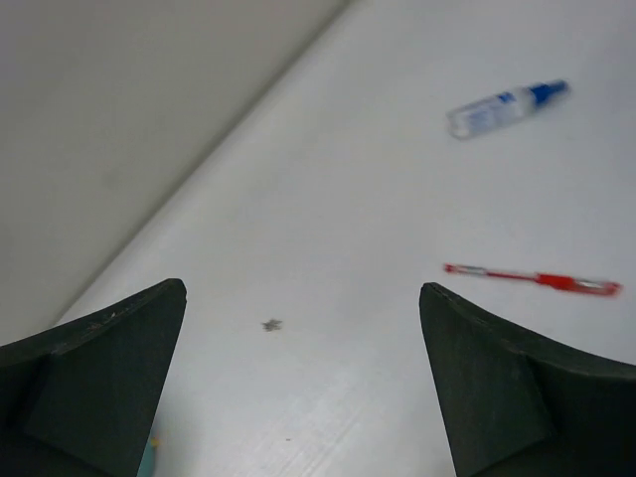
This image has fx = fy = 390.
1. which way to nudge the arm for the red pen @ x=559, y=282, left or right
right
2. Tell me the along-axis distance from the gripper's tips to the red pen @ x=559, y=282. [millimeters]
Roughly 119 mm ahead of the tips.
